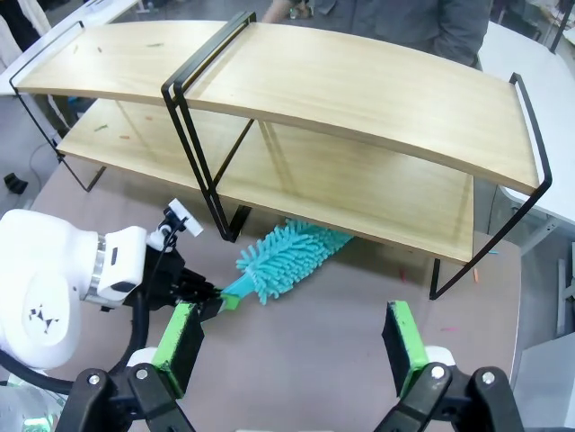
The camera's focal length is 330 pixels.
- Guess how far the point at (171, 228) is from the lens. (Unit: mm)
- 379 mm
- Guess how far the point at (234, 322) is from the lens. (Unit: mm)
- 544 mm
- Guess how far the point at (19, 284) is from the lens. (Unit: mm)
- 229 mm
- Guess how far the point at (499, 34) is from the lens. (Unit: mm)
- 1137 mm
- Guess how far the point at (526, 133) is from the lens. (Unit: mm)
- 304 mm
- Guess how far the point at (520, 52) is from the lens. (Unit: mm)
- 1064 mm
